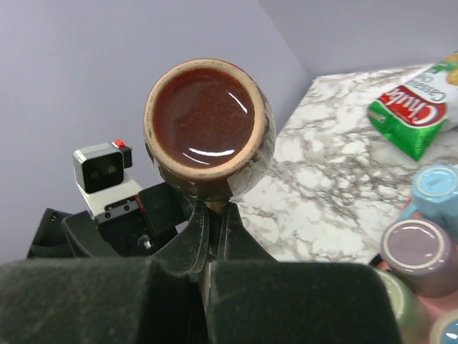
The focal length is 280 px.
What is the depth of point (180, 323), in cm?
5.8
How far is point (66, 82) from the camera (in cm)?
57.8
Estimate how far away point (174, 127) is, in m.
0.104
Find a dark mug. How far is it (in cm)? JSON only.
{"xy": [210, 134], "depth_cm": 10.3}
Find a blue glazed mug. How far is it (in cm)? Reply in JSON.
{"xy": [434, 183], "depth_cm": 37.4}
